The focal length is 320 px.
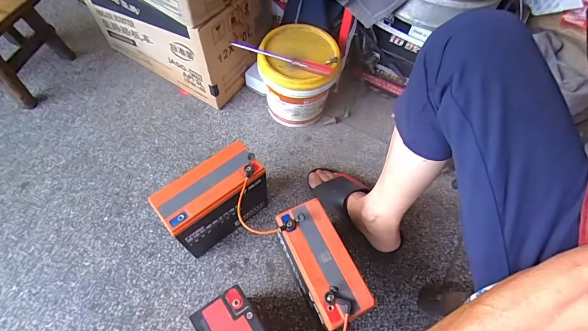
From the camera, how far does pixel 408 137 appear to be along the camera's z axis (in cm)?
41.5

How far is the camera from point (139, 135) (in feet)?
2.584

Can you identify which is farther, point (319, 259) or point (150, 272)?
point (150, 272)

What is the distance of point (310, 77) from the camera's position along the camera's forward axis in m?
0.655

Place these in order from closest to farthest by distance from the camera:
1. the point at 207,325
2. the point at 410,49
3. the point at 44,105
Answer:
the point at 207,325
the point at 410,49
the point at 44,105

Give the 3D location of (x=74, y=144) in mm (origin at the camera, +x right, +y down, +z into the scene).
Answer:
(-525, -51, 769)

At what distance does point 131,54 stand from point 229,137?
0.396m

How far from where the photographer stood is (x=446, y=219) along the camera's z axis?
0.708 m

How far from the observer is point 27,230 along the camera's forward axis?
2.166 ft

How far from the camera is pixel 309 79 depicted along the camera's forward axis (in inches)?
25.79

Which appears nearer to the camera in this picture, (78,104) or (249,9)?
(249,9)

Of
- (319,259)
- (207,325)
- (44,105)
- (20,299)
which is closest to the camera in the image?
(207,325)

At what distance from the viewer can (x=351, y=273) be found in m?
0.470

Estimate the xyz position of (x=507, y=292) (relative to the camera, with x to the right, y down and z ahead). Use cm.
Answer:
(20.3, 12.1, 30.7)

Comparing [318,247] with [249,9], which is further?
[249,9]

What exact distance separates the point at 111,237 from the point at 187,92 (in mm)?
399

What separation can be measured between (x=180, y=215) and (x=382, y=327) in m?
0.414

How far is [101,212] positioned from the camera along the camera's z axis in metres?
0.684

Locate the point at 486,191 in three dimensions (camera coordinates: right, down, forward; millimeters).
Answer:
(203, 27, 339)

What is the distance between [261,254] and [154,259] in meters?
0.212

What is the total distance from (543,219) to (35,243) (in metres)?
0.843

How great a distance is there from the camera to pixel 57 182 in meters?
0.715

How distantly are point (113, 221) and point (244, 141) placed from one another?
0.331m
